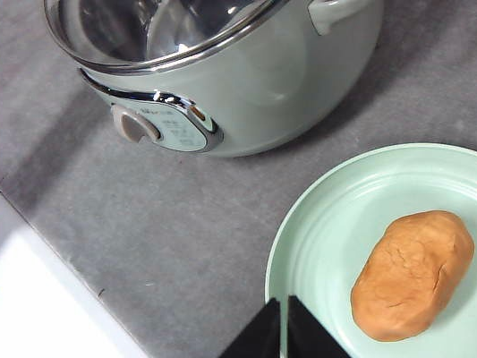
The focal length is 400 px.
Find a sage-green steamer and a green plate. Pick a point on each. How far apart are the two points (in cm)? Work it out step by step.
Sage-green steamer: pixel (258, 80), depth ~ 26.3 cm
Green plate: pixel (328, 224), depth ~ 31.3 cm
Offset in the image plane ~ 10.8 cm
Depth offset = 31.3 - 26.3 = 5.0 cm
Straight-line distance = sqrt(offset in the image plane**2 + depth offset**2) = sqrt(10.8**2 + 5.0**2) = 11.9 cm
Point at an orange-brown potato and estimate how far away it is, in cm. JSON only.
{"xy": [413, 275], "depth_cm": 23.2}
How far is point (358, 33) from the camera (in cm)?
28.3
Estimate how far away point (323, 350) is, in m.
0.091
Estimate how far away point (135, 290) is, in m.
0.363
